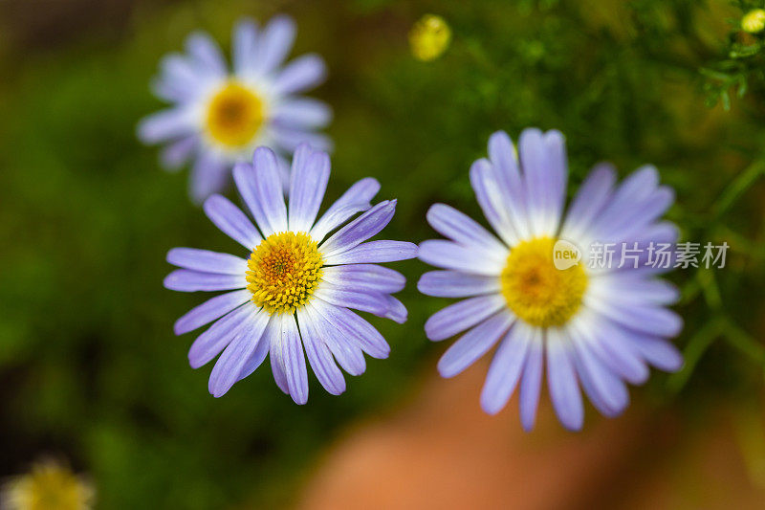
<question>Is it more than 23 cm from the camera to the purple petal at (509, 182)?</question>
<answer>No.</answer>
<question>Is it more than 20 cm from the camera to the flower petal at (563, 382)?</question>
<answer>No.</answer>
<question>Is it more than 7 cm from the camera to the flower disc floret at (284, 272)?</question>
<answer>Yes.</answer>
<question>Is it more than 7 cm from the camera to the point at (316, 343)?</question>
<answer>Yes.</answer>
